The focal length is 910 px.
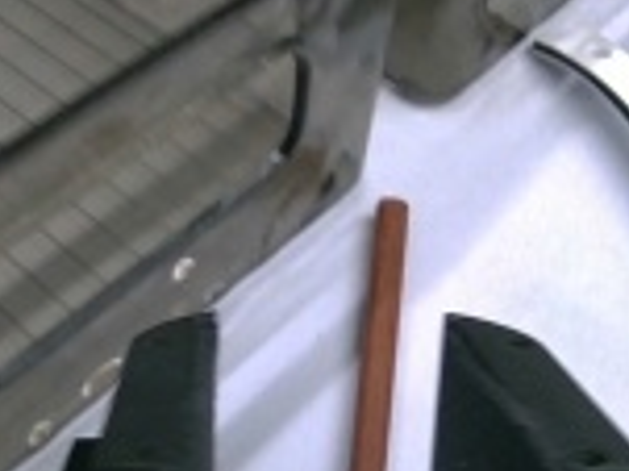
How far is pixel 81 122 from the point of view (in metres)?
0.127

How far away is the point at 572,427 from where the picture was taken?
7.9 cm

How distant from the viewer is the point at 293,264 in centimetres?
21.0

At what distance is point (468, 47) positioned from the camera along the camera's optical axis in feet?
0.773

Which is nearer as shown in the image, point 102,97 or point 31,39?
point 102,97

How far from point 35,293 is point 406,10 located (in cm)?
11.2

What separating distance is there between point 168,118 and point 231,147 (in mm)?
84

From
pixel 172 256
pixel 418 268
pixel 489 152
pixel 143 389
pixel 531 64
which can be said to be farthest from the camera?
pixel 531 64

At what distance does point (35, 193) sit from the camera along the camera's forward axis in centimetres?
12.8

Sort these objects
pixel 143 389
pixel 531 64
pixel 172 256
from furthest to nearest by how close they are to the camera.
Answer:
pixel 531 64
pixel 172 256
pixel 143 389

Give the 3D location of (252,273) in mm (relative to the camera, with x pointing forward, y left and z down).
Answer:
(207, 15, 9)

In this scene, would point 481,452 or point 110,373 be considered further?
point 110,373

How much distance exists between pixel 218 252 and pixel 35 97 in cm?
8.0

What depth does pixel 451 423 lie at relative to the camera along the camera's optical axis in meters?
0.095

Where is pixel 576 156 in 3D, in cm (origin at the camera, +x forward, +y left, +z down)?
(24.1, -6.7, -2.0)

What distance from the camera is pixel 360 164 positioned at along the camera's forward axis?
22.1cm

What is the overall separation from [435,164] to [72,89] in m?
0.095

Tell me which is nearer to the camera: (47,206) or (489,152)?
(47,206)

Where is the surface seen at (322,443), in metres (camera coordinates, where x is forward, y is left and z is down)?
(0.182, -0.001, 0.042)

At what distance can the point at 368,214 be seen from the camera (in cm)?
22.2

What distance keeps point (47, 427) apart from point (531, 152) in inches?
5.51

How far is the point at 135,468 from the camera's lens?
7.2 centimetres
